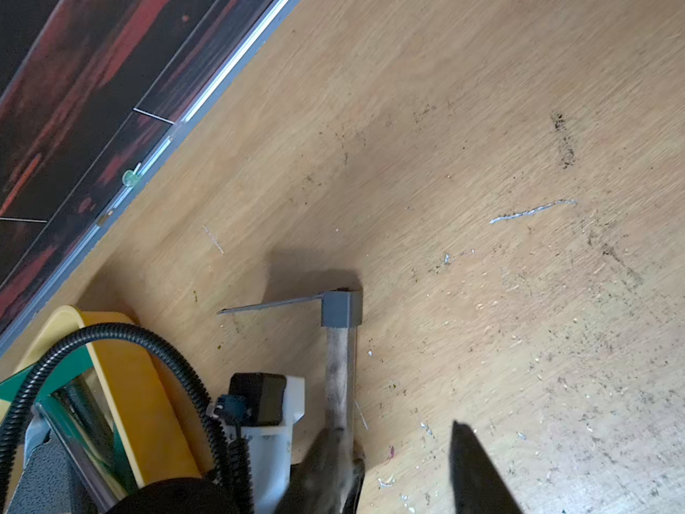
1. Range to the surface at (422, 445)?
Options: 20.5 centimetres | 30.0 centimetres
30.0 centimetres
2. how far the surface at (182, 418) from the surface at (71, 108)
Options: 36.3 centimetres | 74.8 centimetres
36.3 centimetres
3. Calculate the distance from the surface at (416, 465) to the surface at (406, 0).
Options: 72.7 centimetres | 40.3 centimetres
40.3 centimetres
